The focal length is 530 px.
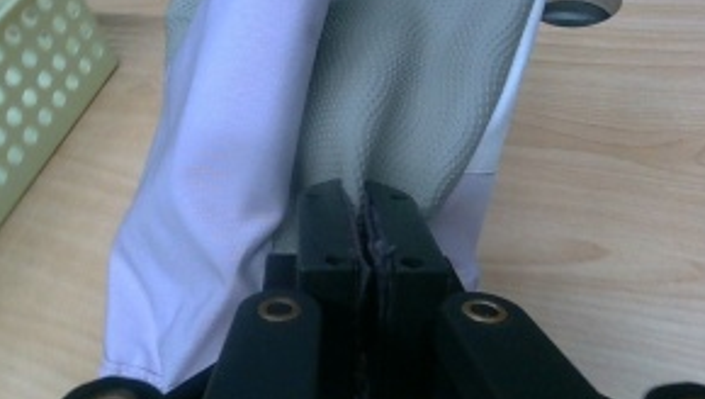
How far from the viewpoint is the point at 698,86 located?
0.872 feet

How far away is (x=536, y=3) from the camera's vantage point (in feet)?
0.46

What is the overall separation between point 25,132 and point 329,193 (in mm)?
245

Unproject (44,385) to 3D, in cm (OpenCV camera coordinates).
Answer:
(-13.4, 8.1, 21.5)

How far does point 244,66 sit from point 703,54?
259mm

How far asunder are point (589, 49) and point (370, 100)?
0.671 ft

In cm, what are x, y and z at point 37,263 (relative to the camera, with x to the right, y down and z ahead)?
(-16.2, 3.3, 25.5)

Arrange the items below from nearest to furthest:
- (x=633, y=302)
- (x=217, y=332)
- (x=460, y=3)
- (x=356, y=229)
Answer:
(x=356, y=229), (x=217, y=332), (x=460, y=3), (x=633, y=302)

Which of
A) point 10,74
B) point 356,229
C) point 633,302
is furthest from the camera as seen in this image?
point 10,74

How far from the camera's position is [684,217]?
226 millimetres

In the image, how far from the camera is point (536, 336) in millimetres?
70

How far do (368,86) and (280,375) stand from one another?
0.09 metres

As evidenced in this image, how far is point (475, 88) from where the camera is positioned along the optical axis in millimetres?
139

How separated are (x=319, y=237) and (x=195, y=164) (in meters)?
0.04

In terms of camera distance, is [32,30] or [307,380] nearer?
[307,380]

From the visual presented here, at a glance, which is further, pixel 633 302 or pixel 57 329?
pixel 57 329

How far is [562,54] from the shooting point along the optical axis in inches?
11.49

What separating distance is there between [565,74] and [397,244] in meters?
0.23

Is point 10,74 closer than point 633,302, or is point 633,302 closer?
point 633,302

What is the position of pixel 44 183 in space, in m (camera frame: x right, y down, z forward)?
(-0.178, -0.009, 0.288)

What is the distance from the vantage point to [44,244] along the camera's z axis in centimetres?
26.2

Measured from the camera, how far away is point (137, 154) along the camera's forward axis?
11.50 inches

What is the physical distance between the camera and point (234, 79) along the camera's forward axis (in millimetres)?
114
